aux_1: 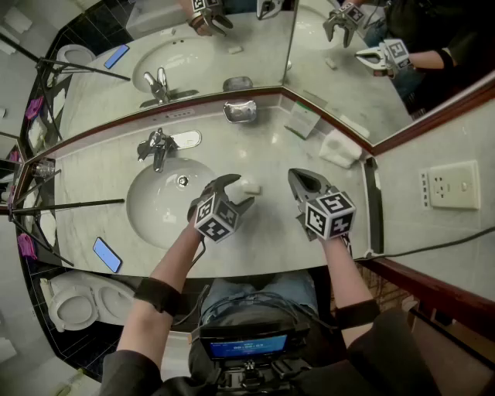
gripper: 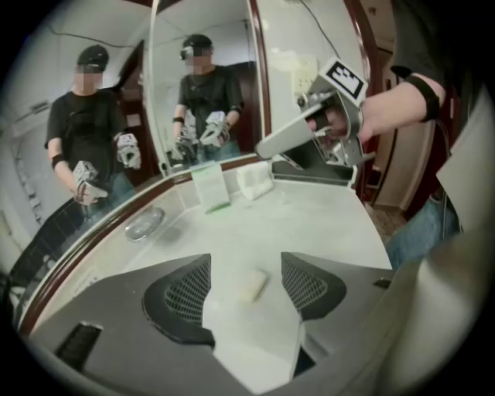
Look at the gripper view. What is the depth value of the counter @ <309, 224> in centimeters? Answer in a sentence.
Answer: The depth of the counter @ <309, 224> is 28.9 centimeters.
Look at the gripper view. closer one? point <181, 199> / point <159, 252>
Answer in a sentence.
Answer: Between point <181, 199> and point <159, 252>, the lens is nearest to point <159, 252>.
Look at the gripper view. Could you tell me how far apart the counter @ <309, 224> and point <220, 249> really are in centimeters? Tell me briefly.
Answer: Straight-line distance, the counter @ <309, 224> to point <220, 249>: 24.0 centimeters.
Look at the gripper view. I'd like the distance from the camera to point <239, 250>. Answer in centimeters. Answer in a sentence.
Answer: The z-distance from the camera to point <239, 250> is 25.1 centimeters.
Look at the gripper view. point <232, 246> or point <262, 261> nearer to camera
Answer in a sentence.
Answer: Of point <232, 246> and point <262, 261>, nearest the camera position is point <262, 261>.
